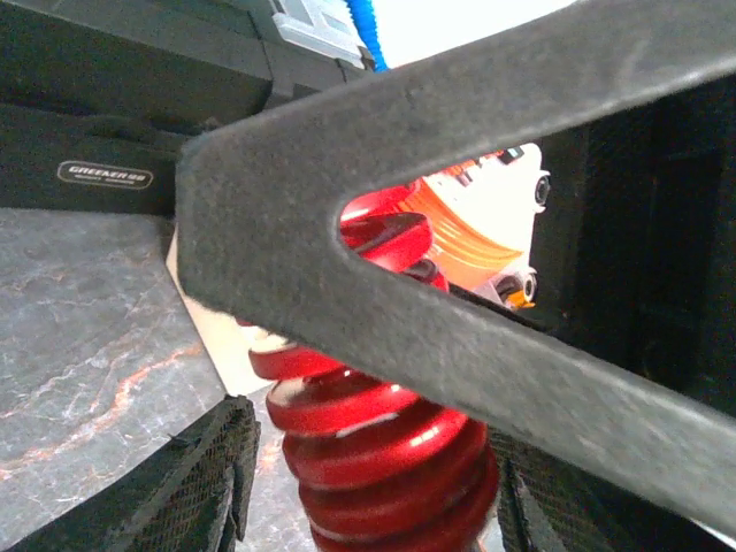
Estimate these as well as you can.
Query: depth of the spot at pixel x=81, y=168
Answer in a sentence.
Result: From where the picture was taken, the spot at pixel x=81, y=168 is about 31.0 centimetres away.
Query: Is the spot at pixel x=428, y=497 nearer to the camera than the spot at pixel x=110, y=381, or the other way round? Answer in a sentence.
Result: Of the spot at pixel x=110, y=381 and the spot at pixel x=428, y=497, the shallower in depth is the spot at pixel x=428, y=497.
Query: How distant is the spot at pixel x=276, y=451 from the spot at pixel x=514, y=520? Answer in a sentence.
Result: As the crow flies, the spot at pixel x=514, y=520 to the spot at pixel x=276, y=451 is 30.0 centimetres.
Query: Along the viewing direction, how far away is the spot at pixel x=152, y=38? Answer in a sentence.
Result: From where the picture was taken, the spot at pixel x=152, y=38 is about 25.7 centimetres away.
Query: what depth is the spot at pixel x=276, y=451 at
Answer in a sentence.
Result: From the look of it, the spot at pixel x=276, y=451 is 34.9 centimetres from the camera.
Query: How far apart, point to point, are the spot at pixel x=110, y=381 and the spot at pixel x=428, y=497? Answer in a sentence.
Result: Measured point to point, the spot at pixel x=110, y=381 and the spot at pixel x=428, y=497 are 29.8 centimetres apart.
